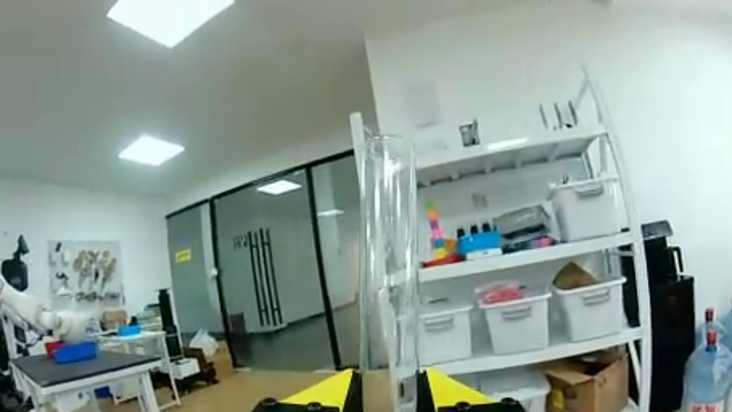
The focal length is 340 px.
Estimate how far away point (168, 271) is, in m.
4.309
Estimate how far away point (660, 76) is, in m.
1.481
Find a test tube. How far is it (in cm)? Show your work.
Location: (386, 184)
Opposite edges: (362, 374), (415, 374)
Size in the image = 415 - 362 = 53 px
Real size ~ 1.5 cm
Depth = focal length * real size / size in the image = 340 * 1.5 / 53 = 9.6 cm
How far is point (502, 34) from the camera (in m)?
1.752
